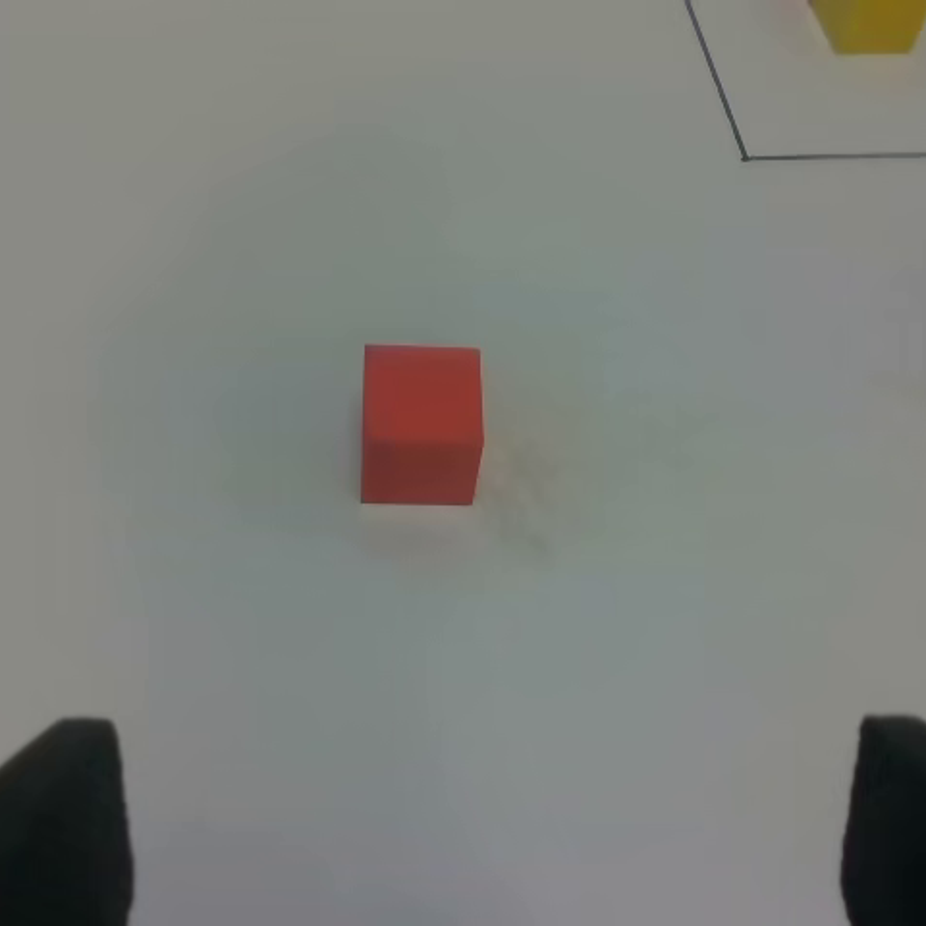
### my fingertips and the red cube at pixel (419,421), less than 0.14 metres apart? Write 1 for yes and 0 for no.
0

